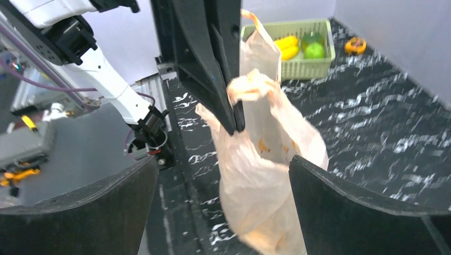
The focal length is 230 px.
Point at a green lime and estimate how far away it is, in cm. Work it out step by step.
Location: (314, 52)
Opposite edges: (305, 50), (324, 50)
Size in pixels = 324 - 305 = 19 px
Physical size ≈ 5.8 cm
Distance = focal length × physical size / size in pixels = 230 × 5.8 / 19 = 70.2 cm
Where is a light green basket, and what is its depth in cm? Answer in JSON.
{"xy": [299, 68], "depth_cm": 71.5}
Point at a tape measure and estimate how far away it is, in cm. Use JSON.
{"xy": [356, 44], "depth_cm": 77.0}
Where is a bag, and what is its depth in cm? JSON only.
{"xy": [244, 180], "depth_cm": 24.9}
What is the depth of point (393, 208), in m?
0.067
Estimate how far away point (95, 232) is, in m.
0.078
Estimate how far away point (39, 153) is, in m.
0.748
